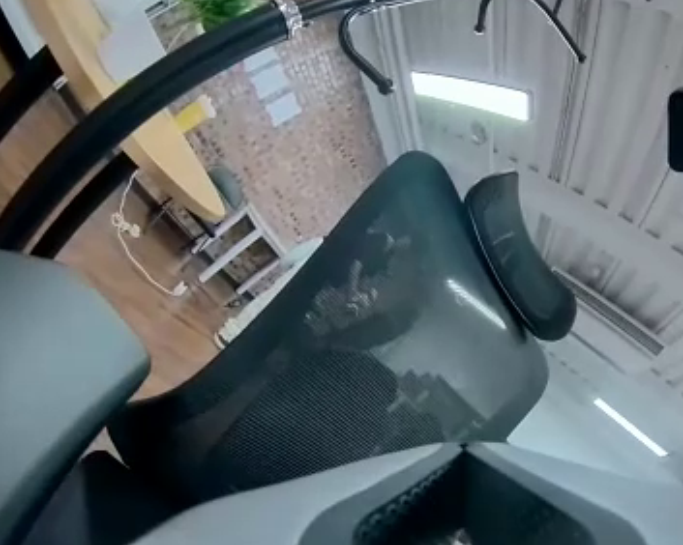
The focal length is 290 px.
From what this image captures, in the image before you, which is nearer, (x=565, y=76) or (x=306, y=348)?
(x=306, y=348)

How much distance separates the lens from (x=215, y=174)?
2592mm

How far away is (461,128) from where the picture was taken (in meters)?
2.478

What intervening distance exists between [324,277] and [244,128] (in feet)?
9.124

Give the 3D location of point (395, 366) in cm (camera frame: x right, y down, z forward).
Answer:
(6.2, 11.5, 34.4)

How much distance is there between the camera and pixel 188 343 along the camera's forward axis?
180.3 cm

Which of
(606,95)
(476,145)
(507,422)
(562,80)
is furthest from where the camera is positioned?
(476,145)

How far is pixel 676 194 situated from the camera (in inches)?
40.63

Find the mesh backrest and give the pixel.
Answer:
[351, 356]

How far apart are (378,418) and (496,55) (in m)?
2.602

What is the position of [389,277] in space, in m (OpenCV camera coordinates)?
(0.056, 0.006, 0.345)

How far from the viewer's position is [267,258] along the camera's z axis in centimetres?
327.6

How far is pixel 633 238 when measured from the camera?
4.754 ft

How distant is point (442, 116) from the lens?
262.1 centimetres

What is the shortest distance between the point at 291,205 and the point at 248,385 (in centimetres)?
305.7

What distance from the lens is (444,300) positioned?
376mm

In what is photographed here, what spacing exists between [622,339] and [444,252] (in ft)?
8.724

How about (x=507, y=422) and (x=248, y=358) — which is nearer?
(x=248, y=358)
